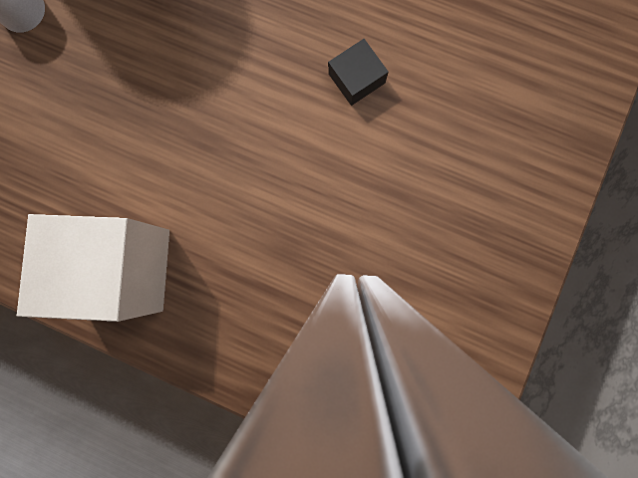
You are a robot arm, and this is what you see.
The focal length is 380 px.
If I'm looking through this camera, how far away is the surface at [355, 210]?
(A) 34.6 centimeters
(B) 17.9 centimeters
(B) 17.9 centimeters
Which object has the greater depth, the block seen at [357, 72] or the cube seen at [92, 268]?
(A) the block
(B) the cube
(A) the block
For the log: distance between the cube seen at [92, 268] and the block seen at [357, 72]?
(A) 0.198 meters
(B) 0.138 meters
(B) 0.138 meters
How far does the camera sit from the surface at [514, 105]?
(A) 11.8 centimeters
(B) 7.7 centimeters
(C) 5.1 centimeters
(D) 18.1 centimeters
(D) 18.1 centimeters
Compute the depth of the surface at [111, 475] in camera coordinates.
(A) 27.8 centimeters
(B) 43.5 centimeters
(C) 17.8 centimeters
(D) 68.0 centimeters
(B) 43.5 centimeters
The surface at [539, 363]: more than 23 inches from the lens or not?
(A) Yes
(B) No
(B) No
